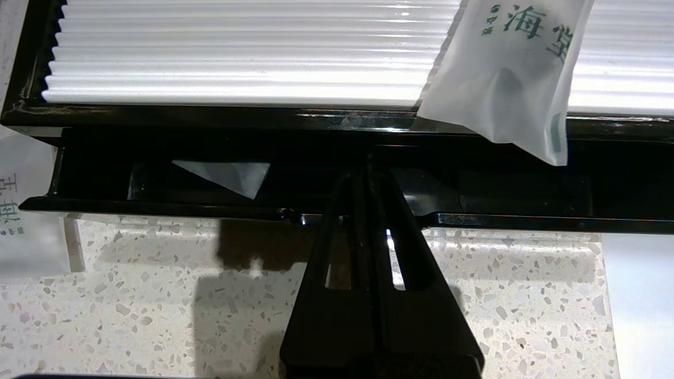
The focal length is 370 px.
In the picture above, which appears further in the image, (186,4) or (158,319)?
(158,319)

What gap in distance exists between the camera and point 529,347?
15.6cm

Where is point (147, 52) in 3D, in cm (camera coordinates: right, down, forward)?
(-5.9, -4.3, 11.5)

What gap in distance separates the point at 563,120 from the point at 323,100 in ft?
0.207

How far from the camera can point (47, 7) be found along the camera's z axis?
11.7cm

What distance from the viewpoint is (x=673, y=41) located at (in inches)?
4.43

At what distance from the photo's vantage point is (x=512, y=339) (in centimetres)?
15.7

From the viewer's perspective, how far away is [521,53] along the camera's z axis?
0.307 feet

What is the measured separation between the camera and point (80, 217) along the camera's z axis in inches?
6.68

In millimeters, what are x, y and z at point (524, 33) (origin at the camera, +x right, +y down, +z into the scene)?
(47, -39, 94)

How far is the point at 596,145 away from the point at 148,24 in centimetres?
14.4

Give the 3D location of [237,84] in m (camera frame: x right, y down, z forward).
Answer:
(-0.030, -0.031, 0.111)

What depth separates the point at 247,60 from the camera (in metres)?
0.113

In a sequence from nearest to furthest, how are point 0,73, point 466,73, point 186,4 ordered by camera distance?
point 466,73 → point 186,4 → point 0,73

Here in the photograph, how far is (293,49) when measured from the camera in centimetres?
11.3

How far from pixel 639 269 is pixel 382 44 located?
0.309m

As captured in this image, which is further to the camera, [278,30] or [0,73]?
[0,73]

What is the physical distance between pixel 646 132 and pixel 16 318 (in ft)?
0.815

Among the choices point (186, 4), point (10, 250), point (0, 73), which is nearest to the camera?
point (186, 4)

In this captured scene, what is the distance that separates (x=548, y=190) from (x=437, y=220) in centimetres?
7.2

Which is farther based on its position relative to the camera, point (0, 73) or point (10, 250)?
point (0, 73)

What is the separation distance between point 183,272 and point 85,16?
4.13 inches

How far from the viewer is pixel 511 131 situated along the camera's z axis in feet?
0.313
